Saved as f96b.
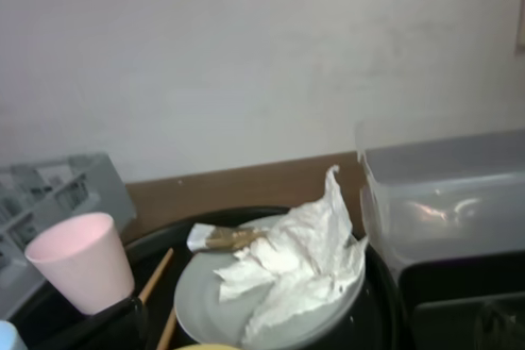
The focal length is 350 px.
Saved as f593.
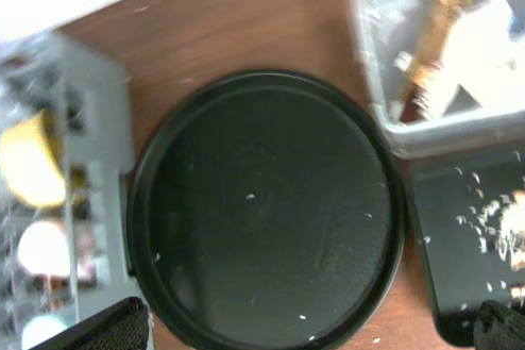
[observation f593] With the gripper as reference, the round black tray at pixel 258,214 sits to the left.
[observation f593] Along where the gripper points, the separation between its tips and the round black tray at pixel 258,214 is 30.9 centimetres.
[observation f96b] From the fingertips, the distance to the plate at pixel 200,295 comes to 28.7 centimetres.
